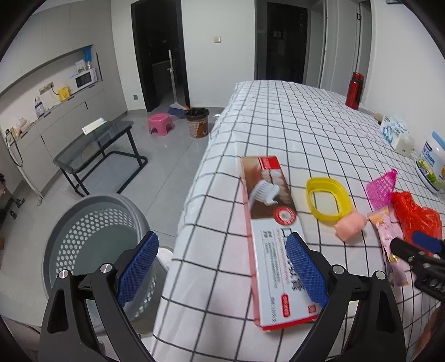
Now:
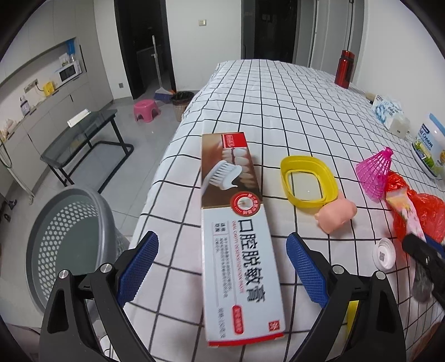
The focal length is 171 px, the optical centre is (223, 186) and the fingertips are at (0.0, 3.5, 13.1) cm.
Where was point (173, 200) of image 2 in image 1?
[217, 212]
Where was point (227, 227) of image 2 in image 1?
[273, 234]
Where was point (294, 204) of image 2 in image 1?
[317, 218]
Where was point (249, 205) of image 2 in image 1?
[288, 217]
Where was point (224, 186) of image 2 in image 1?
[267, 202]
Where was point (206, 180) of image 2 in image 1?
[251, 196]
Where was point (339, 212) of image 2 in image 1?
[353, 223]
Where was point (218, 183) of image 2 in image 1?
[262, 199]
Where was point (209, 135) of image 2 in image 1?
[246, 157]
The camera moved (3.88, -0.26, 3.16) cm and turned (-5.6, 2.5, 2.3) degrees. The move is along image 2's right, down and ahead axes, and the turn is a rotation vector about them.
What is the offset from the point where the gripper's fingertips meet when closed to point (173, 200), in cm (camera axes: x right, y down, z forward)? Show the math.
Match in image 1: (217, 212)
Lens distortion: small
With the camera's turn undone = (217, 212) rotated by (5.6, -2.5, -2.3) degrees = (210, 196)
Parallax in x = 210 - 173 = 37 px
Pixels from centre = 210 - 223 = -13 px
Depth = (focal length * move right - pixels from centre * move ahead) / parallax = (171 * 3.88 - (-13) * 3.16) / 37 = (663.48 - (-41.08)) / 37 = 704.56 / 37 = 19.0 cm
Right of the camera ~ -5.7 cm
Down from the camera ~ 1.6 cm
From the fingertips = (right, down, depth) - fingertips = (-5.7, 1.6, 19.0) - (0.0, 3.5, 13.1) = (-5.7, -1.9, 5.9) cm
Between the fingers? no
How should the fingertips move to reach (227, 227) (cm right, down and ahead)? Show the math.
Match in image 1: (273, 234)
Lens distortion: small
With the camera's turn undone = (273, 234) rotated by (5.6, -2.5, -2.3) degrees = (266, 214)
Parallax in x = 266 - 227 = 39 px
Pixels from centre = 266 - 223 = 43 px
Depth = (focal length * move right - pixels from centre * move ahead) / parallax = (171 * 3.88 - 43 * 3.16) / 39 = (663.48 - 135.88) / 39 = 527.6 / 39 = 13.5 cm
Right of the camera = (x - centre x) * depth / focal length = (227 - 223) * 13.5 / 171 = 0.3 cm
Down from the camera = (y - centre y) * depth / focal length = (227 - 186) * 13.5 / 171 = 3.2 cm
From the fingertips = (right, down, depth) - fingertips = (0.3, 3.2, 13.5) - (0.0, 3.5, 13.1) = (0.3, -0.3, 0.4) cm
Between the fingers? yes
